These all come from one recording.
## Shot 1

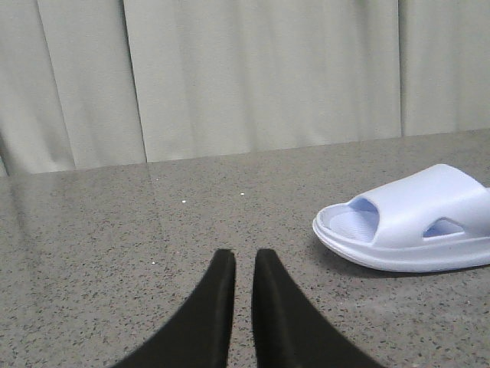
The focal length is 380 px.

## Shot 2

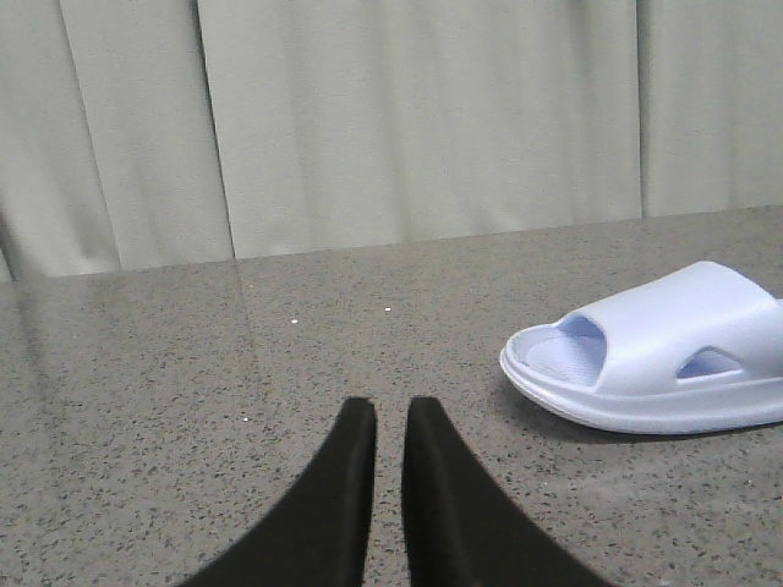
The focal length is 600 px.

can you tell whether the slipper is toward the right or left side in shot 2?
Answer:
right
